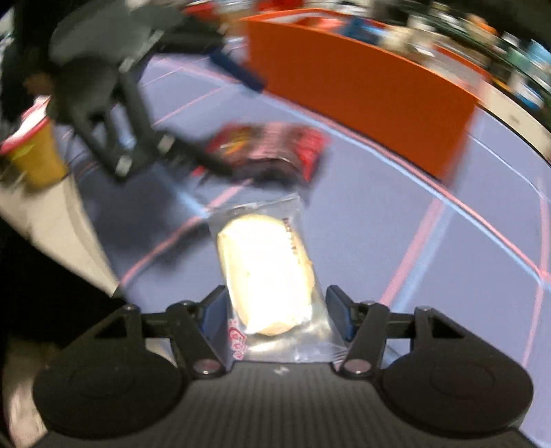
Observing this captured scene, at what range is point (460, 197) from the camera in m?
0.227

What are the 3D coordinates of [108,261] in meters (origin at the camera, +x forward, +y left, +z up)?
(0.178, 0.148, -0.027)

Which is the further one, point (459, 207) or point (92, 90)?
point (459, 207)

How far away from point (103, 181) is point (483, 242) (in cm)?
40.2

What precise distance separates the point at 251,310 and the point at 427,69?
0.754 ft

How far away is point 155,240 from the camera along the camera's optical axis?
0.621 feet

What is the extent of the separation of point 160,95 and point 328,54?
260 mm

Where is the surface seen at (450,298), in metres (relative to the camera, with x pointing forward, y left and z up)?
(0.169, -0.133, -0.056)

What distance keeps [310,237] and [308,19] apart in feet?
0.927

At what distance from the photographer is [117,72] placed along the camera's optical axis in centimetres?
10.9

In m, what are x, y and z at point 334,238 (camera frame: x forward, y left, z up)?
(0.197, -0.039, -0.007)

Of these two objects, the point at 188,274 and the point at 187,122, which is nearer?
the point at 188,274

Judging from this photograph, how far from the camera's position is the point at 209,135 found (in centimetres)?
26.3

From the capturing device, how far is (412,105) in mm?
200

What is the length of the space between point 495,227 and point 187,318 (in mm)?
292

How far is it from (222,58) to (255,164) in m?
0.097

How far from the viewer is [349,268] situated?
0.183 meters

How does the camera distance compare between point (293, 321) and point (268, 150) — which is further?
point (268, 150)

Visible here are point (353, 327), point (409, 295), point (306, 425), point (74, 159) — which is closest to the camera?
point (306, 425)

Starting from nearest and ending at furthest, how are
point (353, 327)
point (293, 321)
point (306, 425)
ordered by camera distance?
point (306, 425)
point (353, 327)
point (293, 321)

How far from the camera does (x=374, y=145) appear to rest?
0.850 ft

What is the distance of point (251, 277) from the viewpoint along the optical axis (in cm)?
13.5

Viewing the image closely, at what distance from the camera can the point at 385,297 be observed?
172 mm
